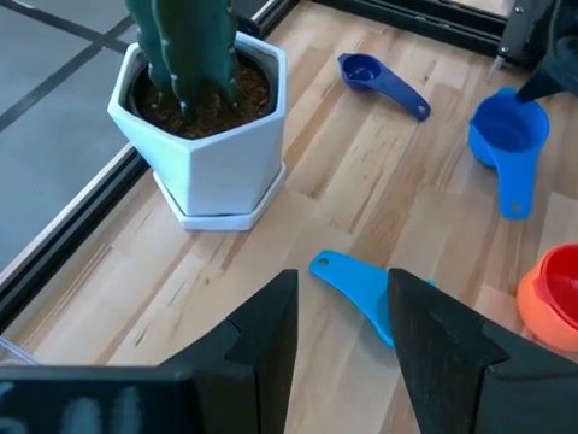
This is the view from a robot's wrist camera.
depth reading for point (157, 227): 399mm
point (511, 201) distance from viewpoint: 374mm
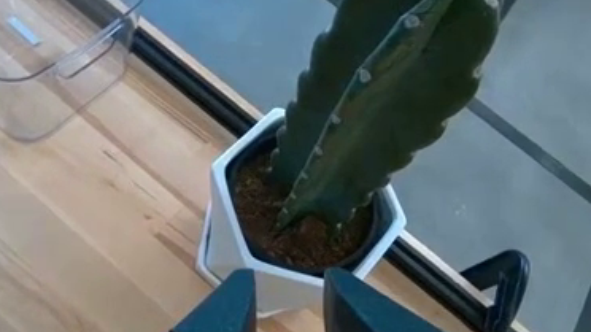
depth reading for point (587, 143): 2080mm
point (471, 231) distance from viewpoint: 1692mm
